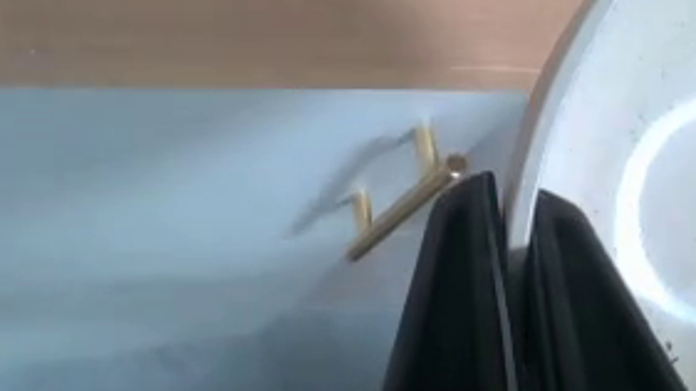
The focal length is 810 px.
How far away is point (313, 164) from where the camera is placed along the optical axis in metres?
0.35

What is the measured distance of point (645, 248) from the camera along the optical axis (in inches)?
6.12

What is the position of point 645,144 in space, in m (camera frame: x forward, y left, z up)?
(0.151, -0.058, 0.010)

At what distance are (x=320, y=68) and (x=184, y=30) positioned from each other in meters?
0.04

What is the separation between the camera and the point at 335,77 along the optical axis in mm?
240

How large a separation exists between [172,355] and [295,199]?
2.061 feet

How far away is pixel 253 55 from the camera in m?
0.23

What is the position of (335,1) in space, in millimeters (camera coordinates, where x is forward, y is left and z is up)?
(249, 3, 58)

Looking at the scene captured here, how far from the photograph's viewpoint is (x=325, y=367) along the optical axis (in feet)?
3.35

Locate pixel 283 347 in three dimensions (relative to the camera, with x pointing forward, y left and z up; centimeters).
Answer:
(101.1, 7.7, -19.1)

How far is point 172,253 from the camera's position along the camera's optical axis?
467mm

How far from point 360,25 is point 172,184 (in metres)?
0.13

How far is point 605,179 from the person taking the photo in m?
0.15

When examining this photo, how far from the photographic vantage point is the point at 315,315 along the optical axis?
3.405 ft

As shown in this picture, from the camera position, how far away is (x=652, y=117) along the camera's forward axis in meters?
0.15
